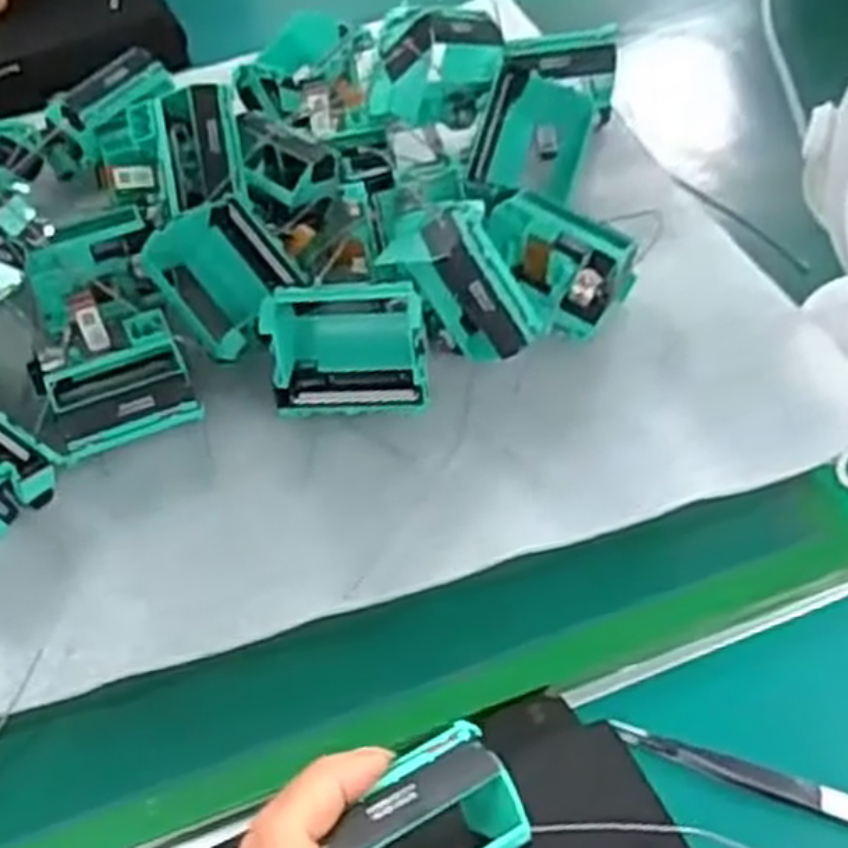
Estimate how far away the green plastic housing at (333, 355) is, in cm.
48.7
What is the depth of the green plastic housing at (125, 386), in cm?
49.4
